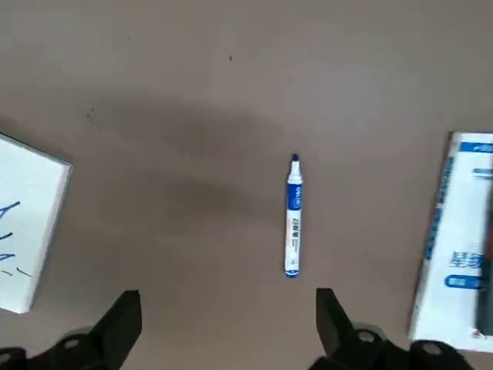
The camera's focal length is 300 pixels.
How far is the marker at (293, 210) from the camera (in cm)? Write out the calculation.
Real size ~ 13.6 cm
Opposite edges: (291, 277), (295, 154)
Size in pixels = sqrt((295 - 291)**2 + (277 - 154)**2) = 123 px
Depth = focal length * real size / size in pixels = 300 * 13.6 / 123 = 33.2 cm
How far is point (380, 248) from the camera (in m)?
0.327
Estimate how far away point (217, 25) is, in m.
0.287
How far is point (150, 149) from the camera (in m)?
0.320
